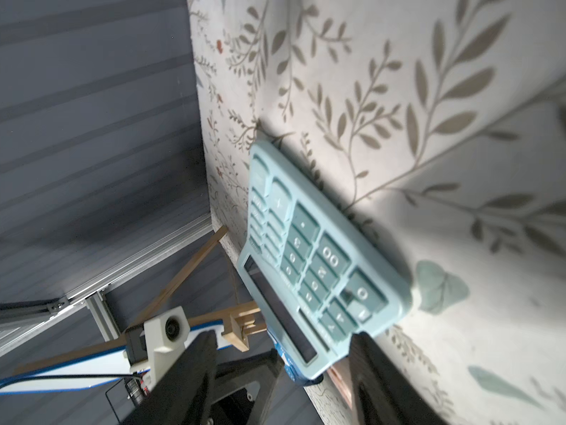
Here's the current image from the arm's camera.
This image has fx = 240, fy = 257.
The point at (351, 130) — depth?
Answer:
In camera coordinates, the point at (351, 130) has a depth of 8.8 centimetres.
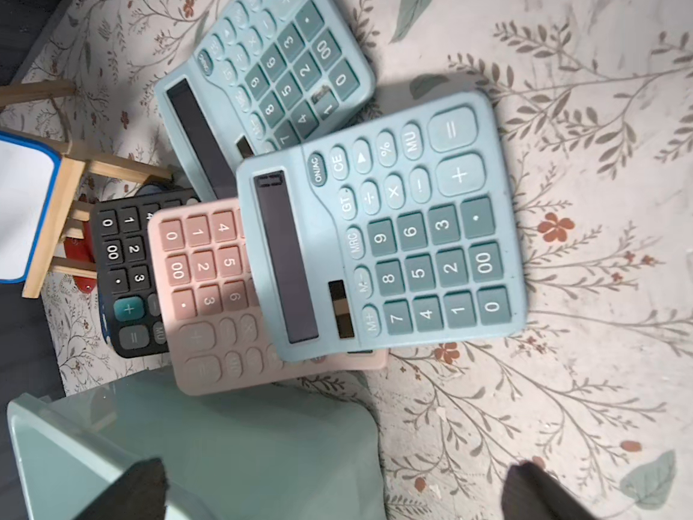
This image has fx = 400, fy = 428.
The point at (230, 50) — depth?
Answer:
In camera coordinates, the point at (230, 50) has a depth of 28.4 centimetres.
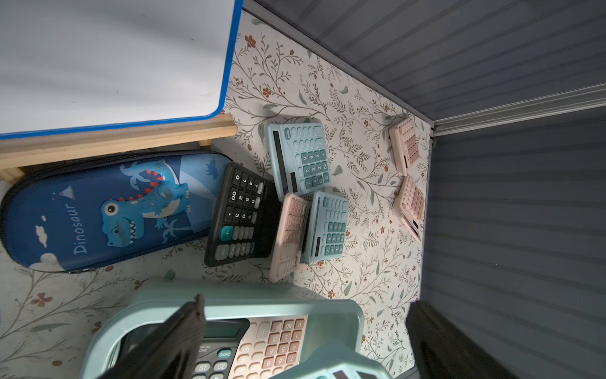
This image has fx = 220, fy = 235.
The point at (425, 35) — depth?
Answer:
In camera coordinates, the point at (425, 35) has a depth of 40.4 centimetres.
